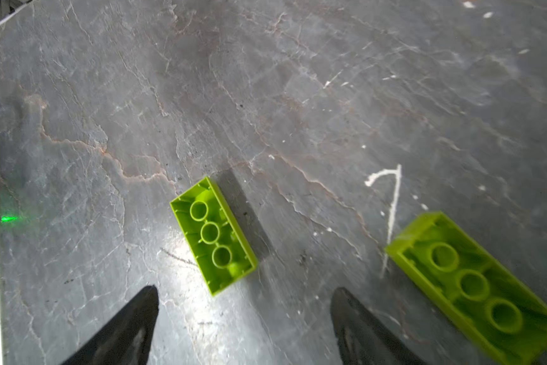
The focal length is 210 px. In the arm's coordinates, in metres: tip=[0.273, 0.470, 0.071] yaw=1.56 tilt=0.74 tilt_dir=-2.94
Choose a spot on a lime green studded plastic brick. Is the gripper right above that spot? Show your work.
Lime green studded plastic brick: pixel (221, 249)
Going straight down, the gripper lands at: (259, 273)
Gap right in the image ≈ -0.022 m
Gap up in the image ≈ 0.016 m
Image right, in the arm's axes = (cos(yaw), sin(yaw)) = (cos(1.56), sin(1.56)) = (0.011, 1.000)
Image up, in the arm's axes = (-sin(yaw), cos(yaw)) = (-1.000, 0.011)
Move = gap right · image right + gap up · image up = -0.022 · (0.011, 1.000) + 0.016 · (-1.000, 0.011) = (-0.016, -0.022) m
Goal = tip + move = (0.273, 0.470) + (-0.016, -0.022) = (0.257, 0.448) m
Distance to move = √((-0.016)² + (-0.022)²) = 0.027 m
Lined up (within 0.02 m)? 0.027 ≥ 0.02, so no
